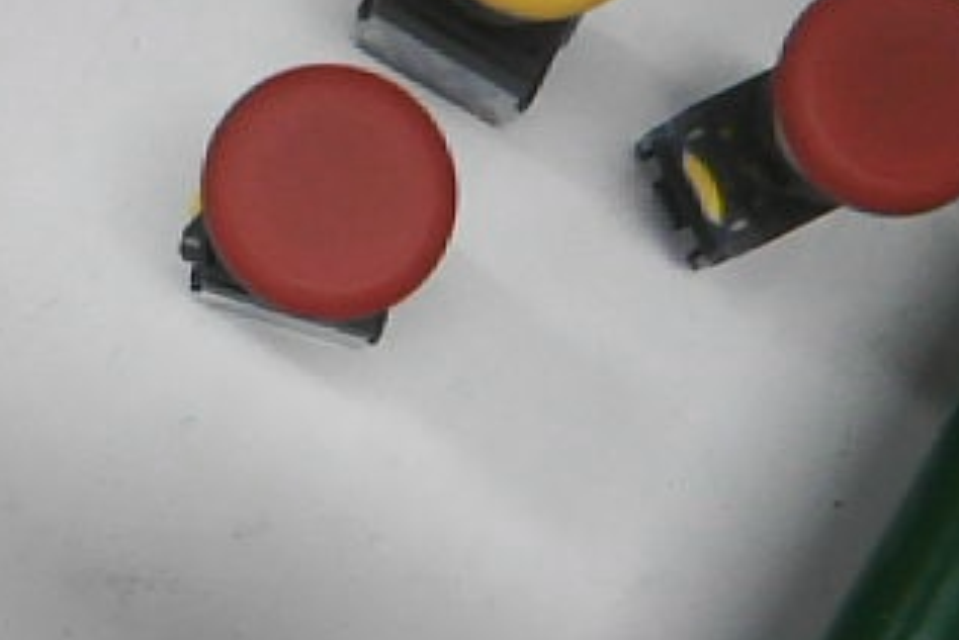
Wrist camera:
**How wide is the red button seen at (326, 171) where the fingers would close on it? Tell me briefly.**
For the red button seen at (326, 171), the width is 3.7cm.

**What's the range from the camera to the red button seen at (326, 171)? Tell me briefly.**
The distance from the camera to the red button seen at (326, 171) is 22.0cm.

